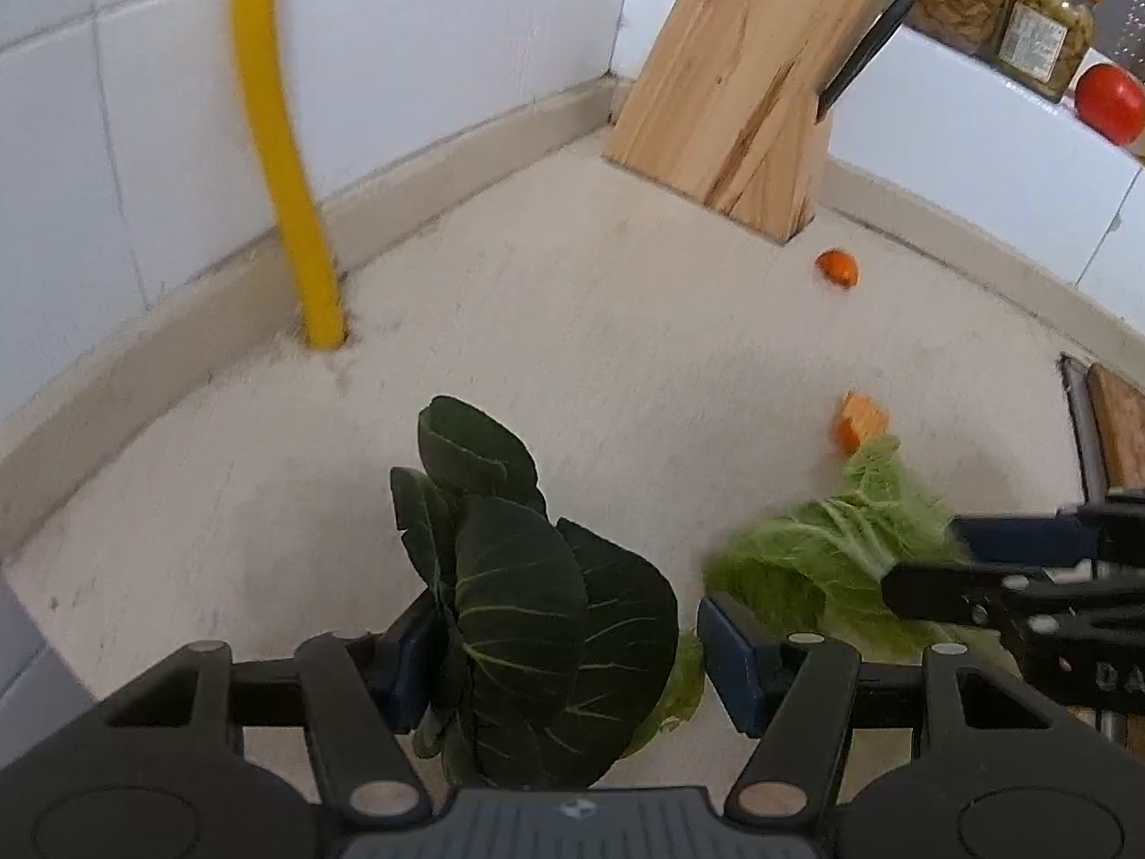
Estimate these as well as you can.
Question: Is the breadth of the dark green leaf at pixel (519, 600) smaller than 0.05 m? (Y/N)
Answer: Y.

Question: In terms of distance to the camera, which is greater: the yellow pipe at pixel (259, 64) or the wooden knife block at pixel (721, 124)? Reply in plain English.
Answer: Probably the wooden knife block.

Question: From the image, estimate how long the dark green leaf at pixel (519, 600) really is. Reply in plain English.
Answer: Approximately 0.038 m.

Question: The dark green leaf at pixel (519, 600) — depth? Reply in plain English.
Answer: About 0.117 m.

